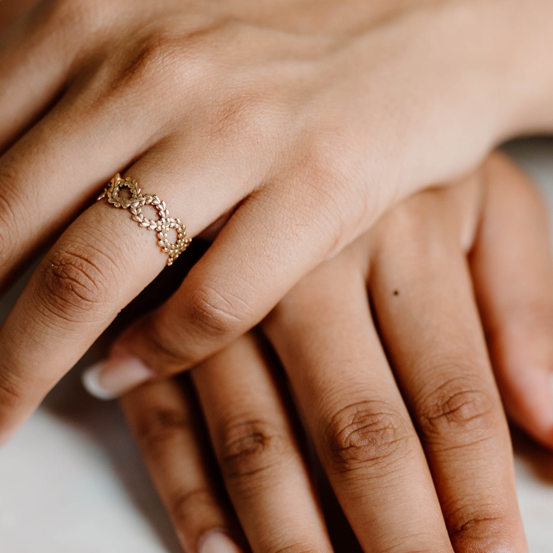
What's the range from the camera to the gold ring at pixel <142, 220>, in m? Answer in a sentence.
The gold ring at pixel <142, 220> has a depth from the camera of 0.20 m.
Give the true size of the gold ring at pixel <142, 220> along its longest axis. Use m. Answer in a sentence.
Along its longest axis, the gold ring at pixel <142, 220> measures 0.02 m.
